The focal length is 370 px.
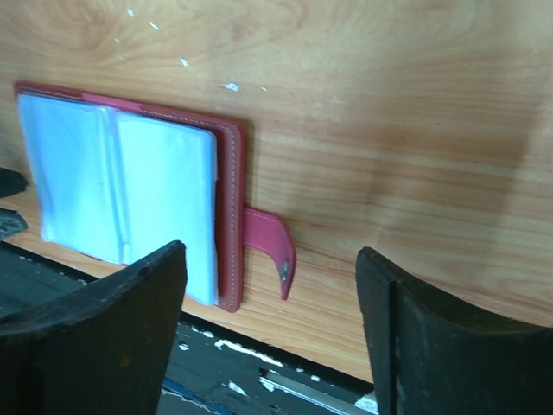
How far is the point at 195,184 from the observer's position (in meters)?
0.175

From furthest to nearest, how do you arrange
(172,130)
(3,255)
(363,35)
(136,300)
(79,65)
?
(3,255) > (79,65) > (172,130) > (363,35) > (136,300)

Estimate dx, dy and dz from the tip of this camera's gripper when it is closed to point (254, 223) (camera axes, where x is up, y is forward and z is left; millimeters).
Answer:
(9, 31, 8)

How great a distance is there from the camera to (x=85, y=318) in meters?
0.077

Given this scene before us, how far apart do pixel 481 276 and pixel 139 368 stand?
0.126m

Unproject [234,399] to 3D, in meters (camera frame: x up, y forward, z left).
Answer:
(-0.124, 0.240, 0.027)

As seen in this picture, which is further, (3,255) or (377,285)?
(3,255)

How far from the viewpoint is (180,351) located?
24.9 centimetres

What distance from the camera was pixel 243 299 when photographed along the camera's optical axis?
205 mm

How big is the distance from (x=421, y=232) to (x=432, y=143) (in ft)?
0.118

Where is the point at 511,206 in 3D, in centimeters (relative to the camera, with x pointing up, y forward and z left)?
(0.0, 12.9, -8.3)

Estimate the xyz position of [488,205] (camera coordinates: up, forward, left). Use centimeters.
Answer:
(0.1, 13.2, -7.7)

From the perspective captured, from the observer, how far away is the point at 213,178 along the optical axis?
17.2cm

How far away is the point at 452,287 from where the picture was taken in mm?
149

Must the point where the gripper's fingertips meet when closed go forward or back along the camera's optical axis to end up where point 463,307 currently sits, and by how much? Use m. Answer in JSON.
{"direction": "back", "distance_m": 0.068}

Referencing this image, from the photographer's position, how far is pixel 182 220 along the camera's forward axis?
0.187 metres

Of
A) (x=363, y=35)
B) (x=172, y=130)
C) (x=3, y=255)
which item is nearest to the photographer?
(x=363, y=35)

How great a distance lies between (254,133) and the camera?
164mm

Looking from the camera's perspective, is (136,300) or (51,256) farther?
(51,256)

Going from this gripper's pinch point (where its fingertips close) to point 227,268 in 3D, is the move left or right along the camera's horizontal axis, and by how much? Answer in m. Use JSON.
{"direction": "left", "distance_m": 0.023}

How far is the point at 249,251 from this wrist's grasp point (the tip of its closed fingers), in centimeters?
4.2

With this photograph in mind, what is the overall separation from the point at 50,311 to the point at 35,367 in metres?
0.021

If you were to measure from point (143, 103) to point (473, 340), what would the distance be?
0.177 m

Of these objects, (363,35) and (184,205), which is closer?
(363,35)

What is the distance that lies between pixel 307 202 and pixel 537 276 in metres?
0.093

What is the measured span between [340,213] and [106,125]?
0.418 feet

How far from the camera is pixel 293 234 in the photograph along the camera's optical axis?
0.572 feet
